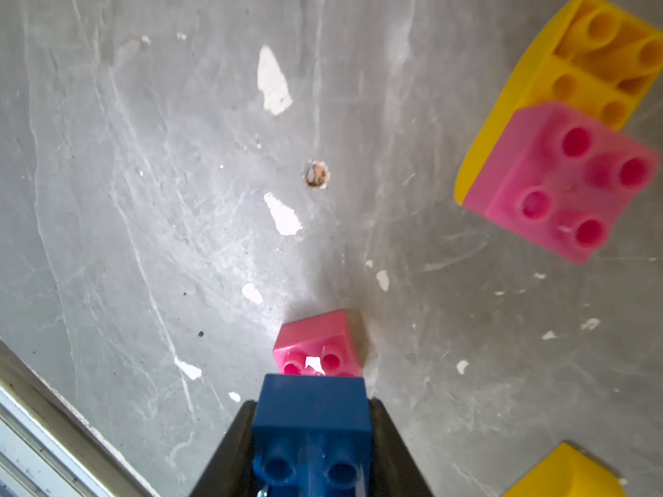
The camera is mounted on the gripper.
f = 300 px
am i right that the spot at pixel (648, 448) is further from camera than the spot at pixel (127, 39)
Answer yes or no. Yes
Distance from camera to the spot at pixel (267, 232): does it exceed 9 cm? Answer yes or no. Yes
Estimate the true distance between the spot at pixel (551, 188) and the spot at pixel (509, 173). 1.1 cm
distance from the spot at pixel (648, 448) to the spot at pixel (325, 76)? 21.8 cm
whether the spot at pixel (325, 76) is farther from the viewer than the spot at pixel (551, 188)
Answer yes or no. Yes
